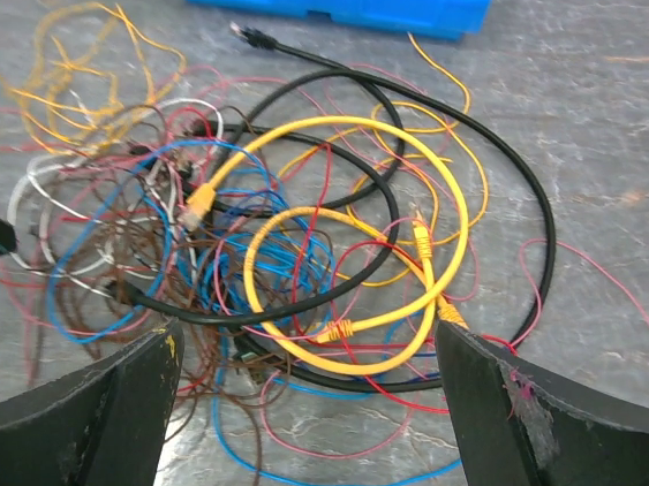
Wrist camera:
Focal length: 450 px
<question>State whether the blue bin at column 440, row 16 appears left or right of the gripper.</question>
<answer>right</answer>
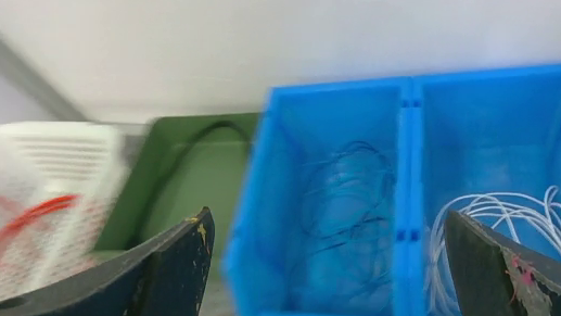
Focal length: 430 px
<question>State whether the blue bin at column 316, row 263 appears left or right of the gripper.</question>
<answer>left</answer>
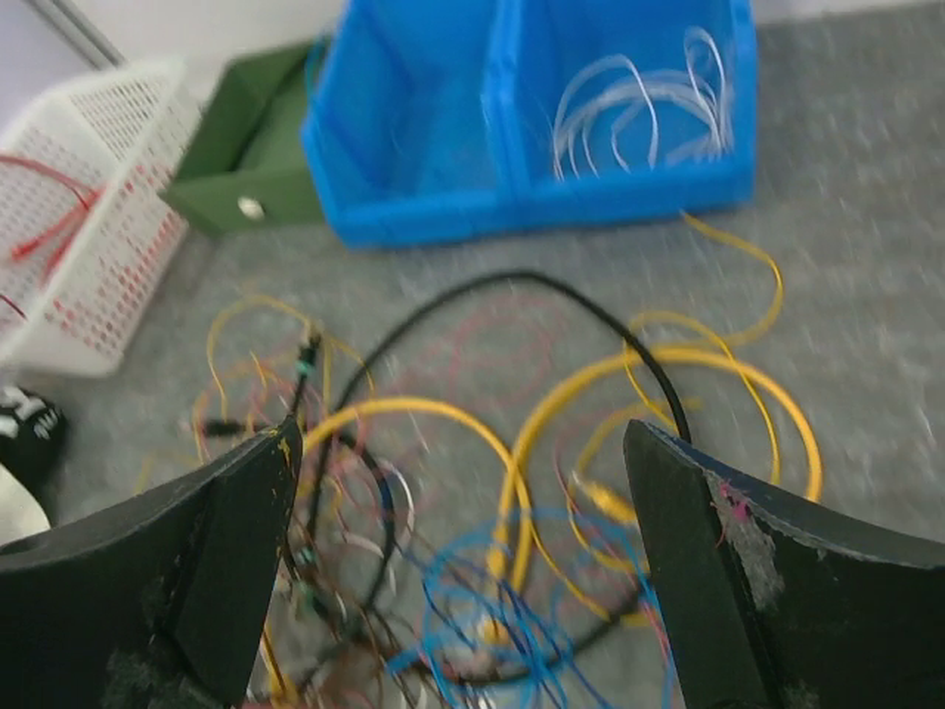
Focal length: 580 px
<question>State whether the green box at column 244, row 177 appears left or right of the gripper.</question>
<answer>left</answer>
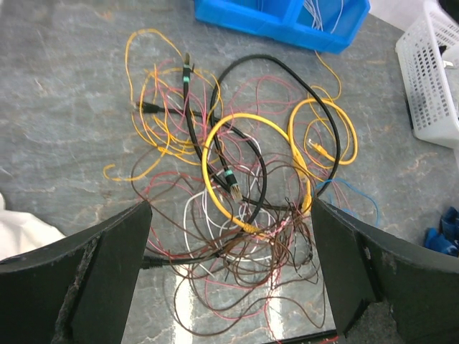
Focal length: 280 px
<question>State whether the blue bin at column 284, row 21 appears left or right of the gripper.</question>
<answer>right</answer>
